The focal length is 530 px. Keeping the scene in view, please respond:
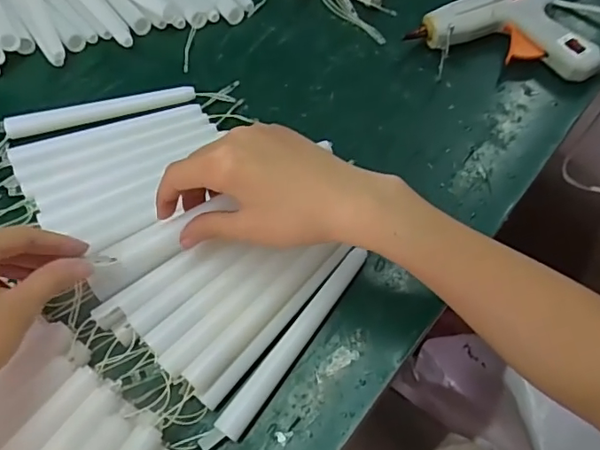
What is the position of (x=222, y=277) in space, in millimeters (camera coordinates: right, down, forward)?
(-50, 35, 346)

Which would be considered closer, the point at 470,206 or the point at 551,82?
the point at 470,206

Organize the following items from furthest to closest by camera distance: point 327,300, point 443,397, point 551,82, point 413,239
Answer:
1. point 443,397
2. point 551,82
3. point 327,300
4. point 413,239

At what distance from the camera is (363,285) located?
35.7 cm

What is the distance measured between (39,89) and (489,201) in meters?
0.389

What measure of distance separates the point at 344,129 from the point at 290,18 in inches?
5.39

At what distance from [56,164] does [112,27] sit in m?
0.139

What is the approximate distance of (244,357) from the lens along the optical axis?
0.330 meters

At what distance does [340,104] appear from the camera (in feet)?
1.429

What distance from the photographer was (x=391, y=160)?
0.404 metres

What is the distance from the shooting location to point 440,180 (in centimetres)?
39.4

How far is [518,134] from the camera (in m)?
0.403

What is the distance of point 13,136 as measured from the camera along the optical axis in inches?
17.32

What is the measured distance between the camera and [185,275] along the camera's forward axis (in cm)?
34.9

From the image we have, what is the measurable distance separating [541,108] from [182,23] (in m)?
0.317

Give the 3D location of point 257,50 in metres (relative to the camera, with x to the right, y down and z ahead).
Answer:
(-0.036, -0.151, 0.473)

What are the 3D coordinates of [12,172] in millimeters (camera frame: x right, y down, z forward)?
(-218, -39, 416)

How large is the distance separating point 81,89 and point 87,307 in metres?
0.210

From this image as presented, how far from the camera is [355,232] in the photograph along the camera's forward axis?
28.2cm

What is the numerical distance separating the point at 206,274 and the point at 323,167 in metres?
0.118

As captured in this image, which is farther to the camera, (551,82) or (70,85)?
(70,85)

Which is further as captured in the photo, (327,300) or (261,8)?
(261,8)

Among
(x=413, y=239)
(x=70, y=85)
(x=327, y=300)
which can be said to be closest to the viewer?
(x=413, y=239)
